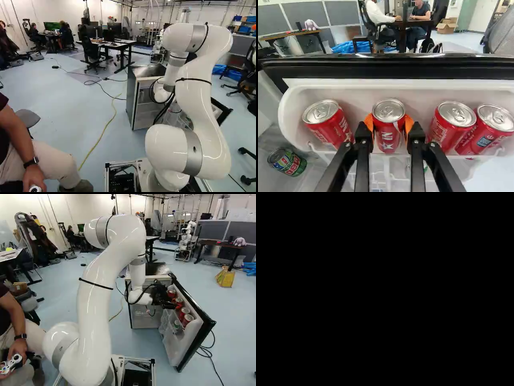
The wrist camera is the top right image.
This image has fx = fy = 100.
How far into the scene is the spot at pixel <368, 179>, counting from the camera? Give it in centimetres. About 8.6 cm.
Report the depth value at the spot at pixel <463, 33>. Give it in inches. About 210.8 in.
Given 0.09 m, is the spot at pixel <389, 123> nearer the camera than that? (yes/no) No.
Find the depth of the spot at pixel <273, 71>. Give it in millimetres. About 176 mm.
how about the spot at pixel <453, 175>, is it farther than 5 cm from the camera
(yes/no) Yes.
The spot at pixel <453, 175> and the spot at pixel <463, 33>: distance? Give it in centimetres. About 749.7 cm.
